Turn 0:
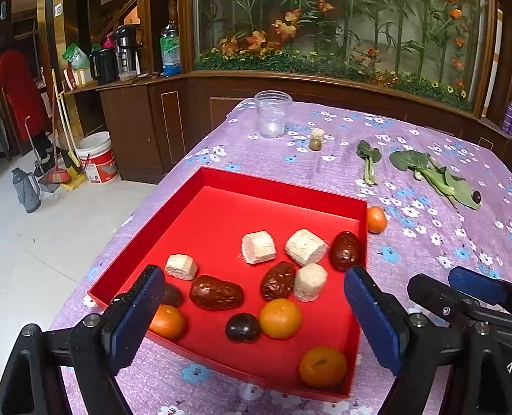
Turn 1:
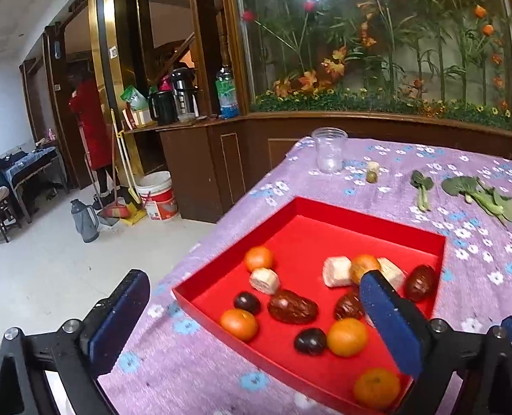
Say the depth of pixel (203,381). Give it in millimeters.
About 176mm.
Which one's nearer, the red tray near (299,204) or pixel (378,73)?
The red tray near (299,204).
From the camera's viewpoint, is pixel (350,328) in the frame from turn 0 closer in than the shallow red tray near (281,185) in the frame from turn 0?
Yes.
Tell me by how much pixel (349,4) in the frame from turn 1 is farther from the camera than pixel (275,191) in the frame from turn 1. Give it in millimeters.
About 468mm.
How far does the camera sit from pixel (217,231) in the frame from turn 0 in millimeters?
About 289mm.
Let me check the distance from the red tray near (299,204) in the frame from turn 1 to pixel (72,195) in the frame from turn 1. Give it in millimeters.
About 3509mm.
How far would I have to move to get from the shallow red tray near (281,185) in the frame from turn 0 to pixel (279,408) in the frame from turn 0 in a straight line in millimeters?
About 256mm.
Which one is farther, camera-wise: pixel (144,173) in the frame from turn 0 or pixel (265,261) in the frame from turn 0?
Pixel (144,173) in the frame from turn 0.
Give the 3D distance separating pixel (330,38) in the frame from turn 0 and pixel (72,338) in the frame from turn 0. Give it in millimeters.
About 1458mm.
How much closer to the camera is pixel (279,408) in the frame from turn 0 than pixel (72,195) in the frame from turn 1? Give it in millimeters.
2615mm.
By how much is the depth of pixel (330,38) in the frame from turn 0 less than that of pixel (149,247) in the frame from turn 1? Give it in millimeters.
561mm.
